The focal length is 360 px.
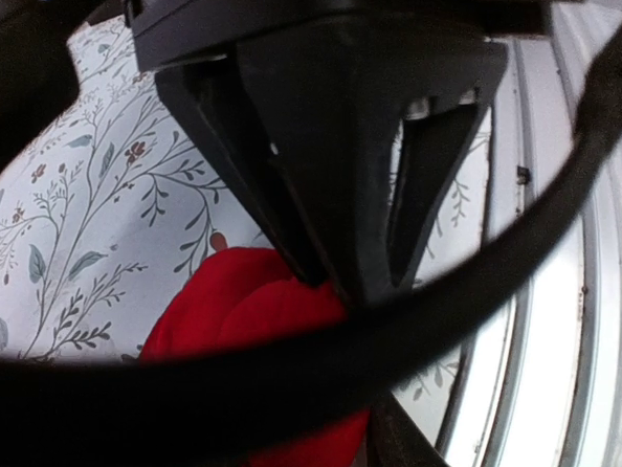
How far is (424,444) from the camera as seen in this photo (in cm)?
6.4

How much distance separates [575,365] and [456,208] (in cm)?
7.6

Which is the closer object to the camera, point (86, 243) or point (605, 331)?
point (605, 331)

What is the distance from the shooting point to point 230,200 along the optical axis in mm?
154

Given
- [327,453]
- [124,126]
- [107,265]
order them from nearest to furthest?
[327,453], [107,265], [124,126]

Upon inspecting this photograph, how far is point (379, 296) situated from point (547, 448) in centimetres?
8.1

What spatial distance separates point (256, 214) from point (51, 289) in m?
0.141

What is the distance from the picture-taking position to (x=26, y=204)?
0.188 meters

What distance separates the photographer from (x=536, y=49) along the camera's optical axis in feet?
0.566

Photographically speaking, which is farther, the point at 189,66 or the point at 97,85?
the point at 97,85

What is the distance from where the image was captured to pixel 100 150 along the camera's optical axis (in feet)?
0.640

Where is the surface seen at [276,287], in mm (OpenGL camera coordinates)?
(-9, -15, -97)

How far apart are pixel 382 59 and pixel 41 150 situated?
0.928 feet

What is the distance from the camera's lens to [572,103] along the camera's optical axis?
0.148 meters

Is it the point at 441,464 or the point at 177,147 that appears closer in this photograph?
the point at 441,464

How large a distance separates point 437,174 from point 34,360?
191mm

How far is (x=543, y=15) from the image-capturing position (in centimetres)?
5.0

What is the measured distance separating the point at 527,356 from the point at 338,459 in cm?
7.0

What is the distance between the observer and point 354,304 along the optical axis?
0.275 feet

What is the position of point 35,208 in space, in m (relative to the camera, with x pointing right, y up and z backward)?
(-0.179, 0.015, -0.184)

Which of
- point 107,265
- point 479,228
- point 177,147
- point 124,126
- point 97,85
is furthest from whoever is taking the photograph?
point 97,85

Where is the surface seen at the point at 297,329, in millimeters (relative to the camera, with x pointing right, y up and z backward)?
(-3, -25, -91)

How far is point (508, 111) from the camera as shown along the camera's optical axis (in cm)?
15.2
